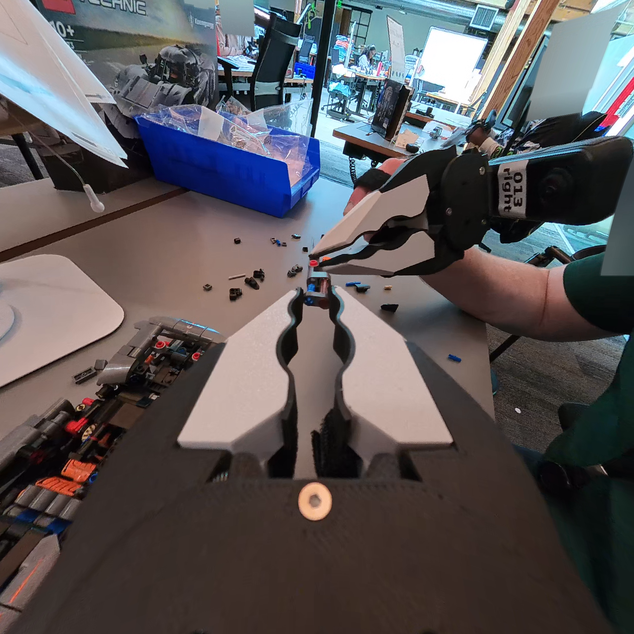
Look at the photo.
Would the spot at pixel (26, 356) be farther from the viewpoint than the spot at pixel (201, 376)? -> yep
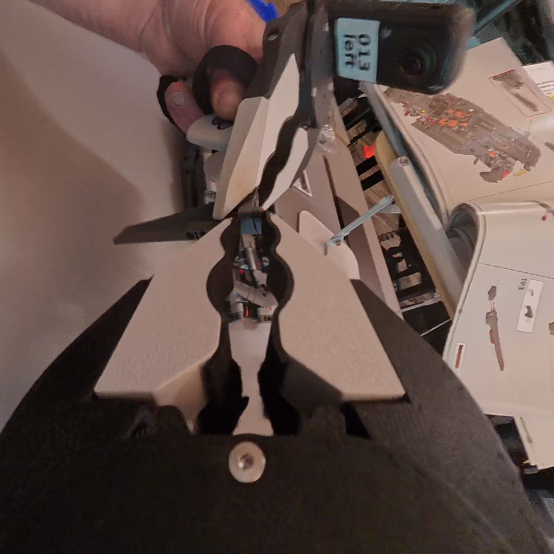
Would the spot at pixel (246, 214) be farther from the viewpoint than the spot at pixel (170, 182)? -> nope
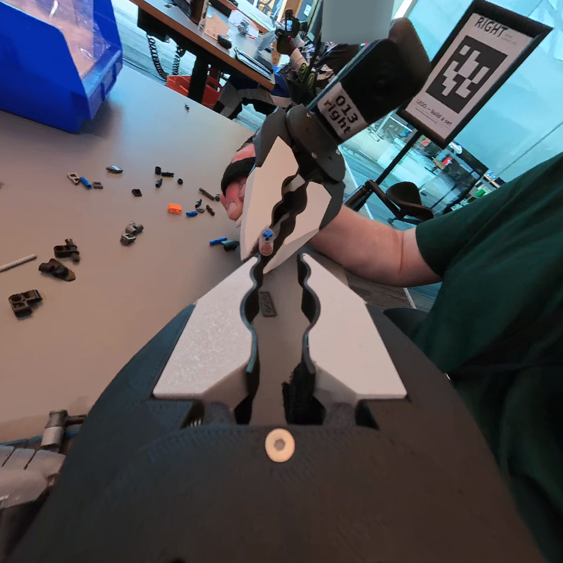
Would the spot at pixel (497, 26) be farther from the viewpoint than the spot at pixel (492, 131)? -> nope
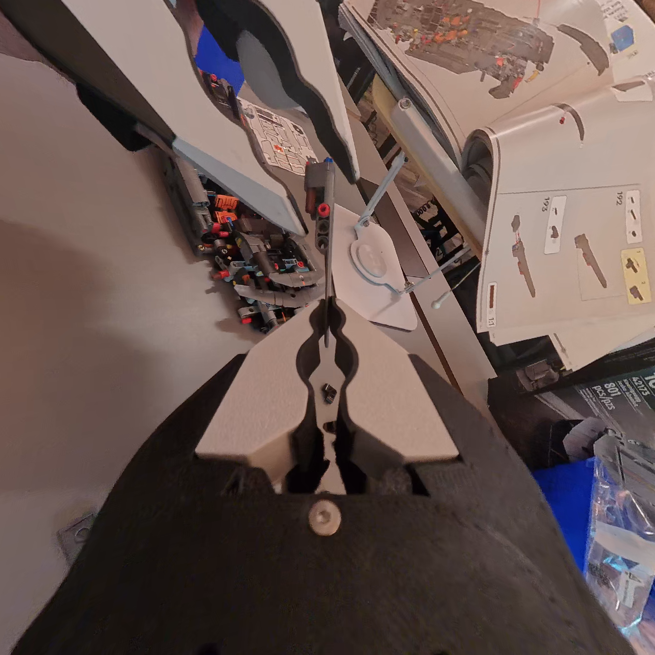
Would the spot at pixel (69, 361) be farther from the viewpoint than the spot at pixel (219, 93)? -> nope
